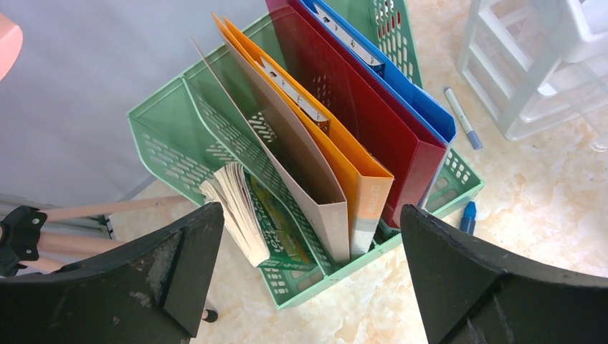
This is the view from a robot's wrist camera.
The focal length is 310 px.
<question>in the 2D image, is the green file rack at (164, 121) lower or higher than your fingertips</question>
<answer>Higher</answer>
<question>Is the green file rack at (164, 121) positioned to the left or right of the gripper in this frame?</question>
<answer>Left</answer>
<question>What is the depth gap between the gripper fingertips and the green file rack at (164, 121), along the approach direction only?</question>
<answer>22.3 centimetres</answer>
